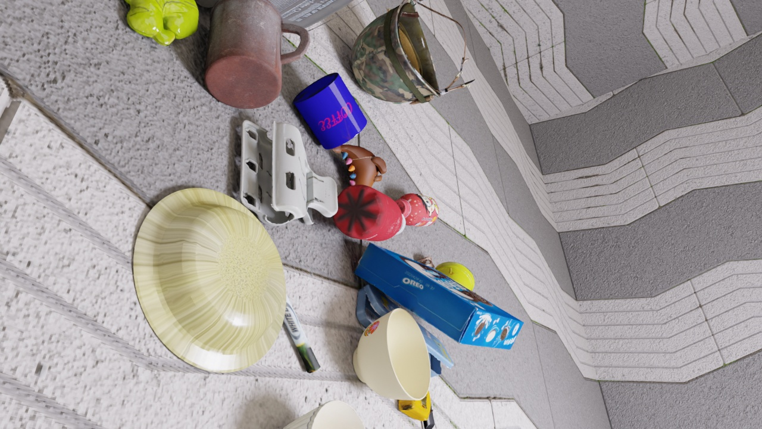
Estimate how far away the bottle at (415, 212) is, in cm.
101.5
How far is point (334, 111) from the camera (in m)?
0.793
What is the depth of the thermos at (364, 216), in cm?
83.2
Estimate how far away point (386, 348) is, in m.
0.684
